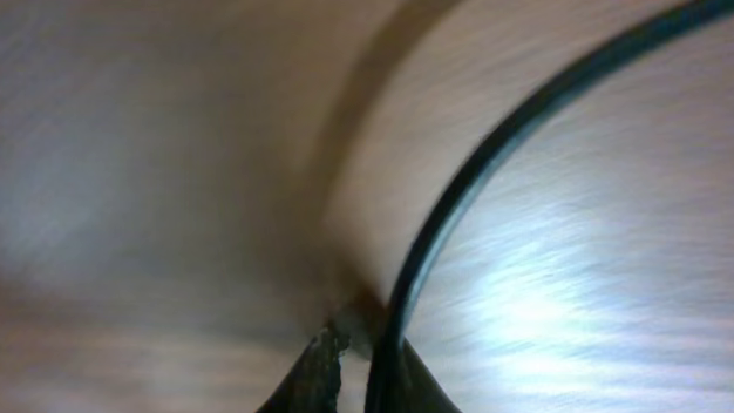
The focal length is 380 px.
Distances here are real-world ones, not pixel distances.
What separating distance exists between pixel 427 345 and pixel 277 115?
6.8cm

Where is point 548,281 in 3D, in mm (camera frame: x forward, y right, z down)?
(92, 44, 18)

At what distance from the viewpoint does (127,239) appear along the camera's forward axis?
0.081m

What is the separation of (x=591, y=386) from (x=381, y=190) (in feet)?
0.291

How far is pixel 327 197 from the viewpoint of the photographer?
0.079m

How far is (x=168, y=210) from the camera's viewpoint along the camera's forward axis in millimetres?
79

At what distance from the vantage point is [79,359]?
9.5cm

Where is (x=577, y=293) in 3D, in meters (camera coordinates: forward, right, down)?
(0.095, 0.052, 0.022)

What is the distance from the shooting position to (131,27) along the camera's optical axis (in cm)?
6.4

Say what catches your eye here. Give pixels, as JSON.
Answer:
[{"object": "black cable", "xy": [483, 163]}]

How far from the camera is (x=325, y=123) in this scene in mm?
73

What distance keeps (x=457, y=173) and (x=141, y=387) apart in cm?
9.9

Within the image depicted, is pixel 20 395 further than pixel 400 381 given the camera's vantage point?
Yes

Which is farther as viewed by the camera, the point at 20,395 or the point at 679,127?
the point at 20,395

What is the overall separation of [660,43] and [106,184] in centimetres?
10.9

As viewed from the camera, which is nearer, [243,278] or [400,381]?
[400,381]

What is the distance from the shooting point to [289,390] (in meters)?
0.062

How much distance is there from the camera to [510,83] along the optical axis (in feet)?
0.234
